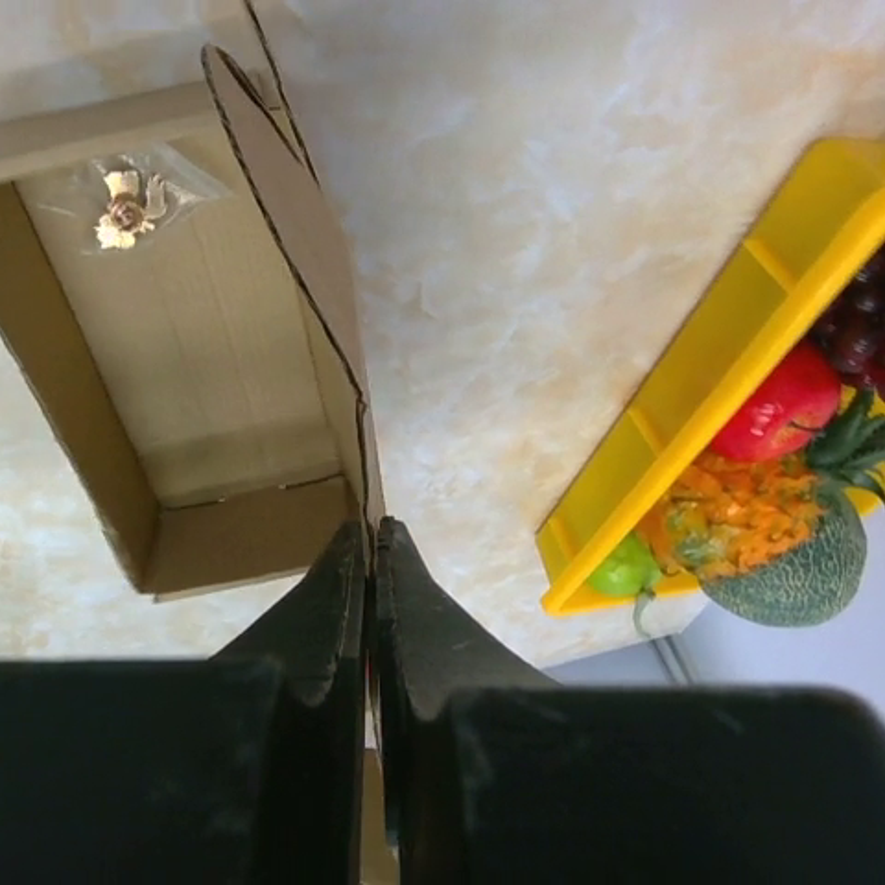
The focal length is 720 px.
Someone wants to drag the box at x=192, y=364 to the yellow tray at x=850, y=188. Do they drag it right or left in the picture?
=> right
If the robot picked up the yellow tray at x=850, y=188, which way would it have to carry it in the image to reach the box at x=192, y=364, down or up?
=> down
